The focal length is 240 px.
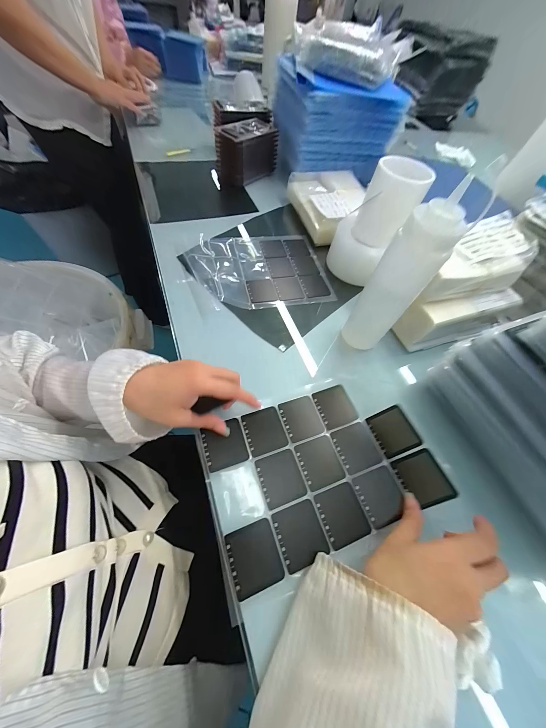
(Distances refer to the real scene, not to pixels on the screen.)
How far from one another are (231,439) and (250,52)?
1.634 metres

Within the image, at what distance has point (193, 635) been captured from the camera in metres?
0.298

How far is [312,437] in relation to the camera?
1.042 feet

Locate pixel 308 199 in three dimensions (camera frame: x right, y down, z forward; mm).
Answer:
(78, -359, 526)

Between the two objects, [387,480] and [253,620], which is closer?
[253,620]

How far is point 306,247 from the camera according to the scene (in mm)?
525

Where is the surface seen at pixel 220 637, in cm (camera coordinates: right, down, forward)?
(-7.1, 36.7, 32.3)

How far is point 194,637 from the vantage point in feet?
0.982

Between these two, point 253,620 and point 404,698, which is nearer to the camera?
point 404,698

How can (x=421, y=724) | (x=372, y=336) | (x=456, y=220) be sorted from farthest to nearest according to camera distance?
(x=372, y=336) → (x=456, y=220) → (x=421, y=724)

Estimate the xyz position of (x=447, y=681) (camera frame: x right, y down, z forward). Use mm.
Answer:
(122, 222, 168)

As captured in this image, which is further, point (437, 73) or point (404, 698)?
point (437, 73)

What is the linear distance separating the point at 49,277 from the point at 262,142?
676 mm

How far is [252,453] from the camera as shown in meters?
0.298

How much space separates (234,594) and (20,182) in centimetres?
146.1

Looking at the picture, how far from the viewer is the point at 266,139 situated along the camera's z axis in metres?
0.580

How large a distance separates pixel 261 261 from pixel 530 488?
51.6 centimetres

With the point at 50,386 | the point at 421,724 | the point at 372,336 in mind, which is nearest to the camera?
the point at 421,724

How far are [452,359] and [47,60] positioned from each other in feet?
3.252

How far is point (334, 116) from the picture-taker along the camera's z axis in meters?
0.511

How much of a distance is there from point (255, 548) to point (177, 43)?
178.1 centimetres

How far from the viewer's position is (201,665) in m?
0.300

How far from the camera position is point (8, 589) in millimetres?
175
